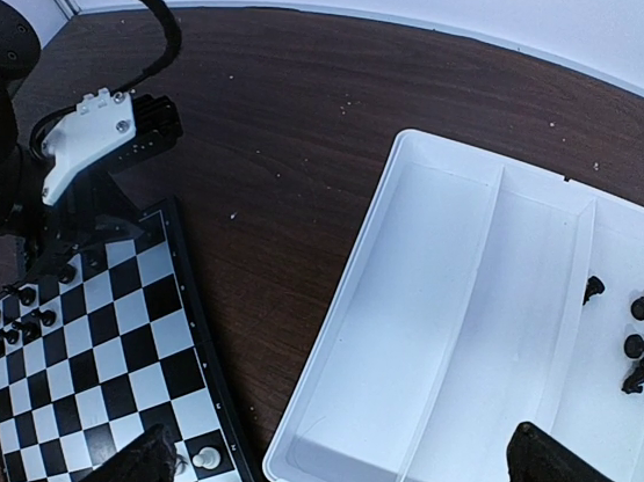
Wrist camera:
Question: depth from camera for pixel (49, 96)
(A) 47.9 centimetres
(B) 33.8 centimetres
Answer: (A) 47.9 centimetres

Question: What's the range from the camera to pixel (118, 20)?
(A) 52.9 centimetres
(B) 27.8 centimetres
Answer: (A) 52.9 centimetres

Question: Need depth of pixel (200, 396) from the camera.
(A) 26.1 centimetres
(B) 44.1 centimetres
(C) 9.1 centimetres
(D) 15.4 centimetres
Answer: (A) 26.1 centimetres

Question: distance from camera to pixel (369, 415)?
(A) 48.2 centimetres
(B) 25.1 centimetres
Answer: (B) 25.1 centimetres

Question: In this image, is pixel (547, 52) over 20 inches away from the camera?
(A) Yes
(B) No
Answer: (B) No

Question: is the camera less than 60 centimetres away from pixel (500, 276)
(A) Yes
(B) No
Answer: (A) Yes

